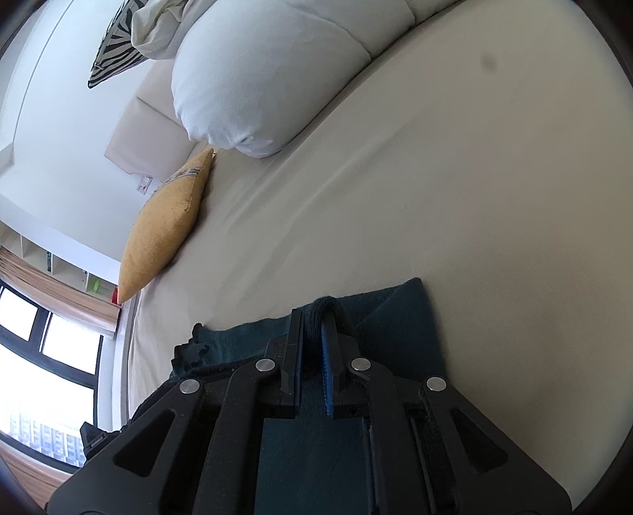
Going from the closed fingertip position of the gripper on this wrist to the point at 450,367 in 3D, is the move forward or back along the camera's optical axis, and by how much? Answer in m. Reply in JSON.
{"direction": "back", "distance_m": 0.025}

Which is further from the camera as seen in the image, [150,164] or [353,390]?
[150,164]

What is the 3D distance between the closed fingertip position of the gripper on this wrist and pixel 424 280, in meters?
0.069

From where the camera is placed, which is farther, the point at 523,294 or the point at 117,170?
the point at 117,170

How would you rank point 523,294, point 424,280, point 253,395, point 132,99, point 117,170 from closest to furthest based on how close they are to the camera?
point 253,395
point 523,294
point 424,280
point 132,99
point 117,170

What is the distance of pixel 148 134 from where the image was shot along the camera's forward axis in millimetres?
1221

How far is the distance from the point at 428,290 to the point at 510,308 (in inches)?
1.99

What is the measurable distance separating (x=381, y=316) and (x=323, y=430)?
81 mm

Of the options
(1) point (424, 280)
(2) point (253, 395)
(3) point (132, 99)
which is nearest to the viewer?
(2) point (253, 395)

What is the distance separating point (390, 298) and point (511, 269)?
74 mm

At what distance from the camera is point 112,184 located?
56.90 inches

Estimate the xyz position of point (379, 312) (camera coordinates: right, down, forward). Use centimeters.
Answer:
(4.0, 3.3, 14.1)

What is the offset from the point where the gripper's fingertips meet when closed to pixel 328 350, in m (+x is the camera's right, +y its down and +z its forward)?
(0.005, -0.002, -0.043)

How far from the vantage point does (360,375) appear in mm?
71

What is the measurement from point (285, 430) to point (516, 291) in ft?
0.555

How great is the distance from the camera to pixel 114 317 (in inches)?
75.85

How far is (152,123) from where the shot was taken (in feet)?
3.853

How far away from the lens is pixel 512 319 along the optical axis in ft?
0.294

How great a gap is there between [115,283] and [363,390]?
8.335ft

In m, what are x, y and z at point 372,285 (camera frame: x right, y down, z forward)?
(0.039, 0.019, 0.159)

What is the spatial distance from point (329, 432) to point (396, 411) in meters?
0.095

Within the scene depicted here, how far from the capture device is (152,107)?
1.104 meters

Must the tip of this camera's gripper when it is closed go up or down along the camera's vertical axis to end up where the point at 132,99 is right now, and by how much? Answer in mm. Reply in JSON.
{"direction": "up", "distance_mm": 1045}

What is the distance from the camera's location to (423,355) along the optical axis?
0.115 metres

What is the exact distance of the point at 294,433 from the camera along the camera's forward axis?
0.137 metres

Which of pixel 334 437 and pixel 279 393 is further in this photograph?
pixel 334 437

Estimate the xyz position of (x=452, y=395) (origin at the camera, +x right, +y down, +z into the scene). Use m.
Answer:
(0.043, 0.042, 0.058)
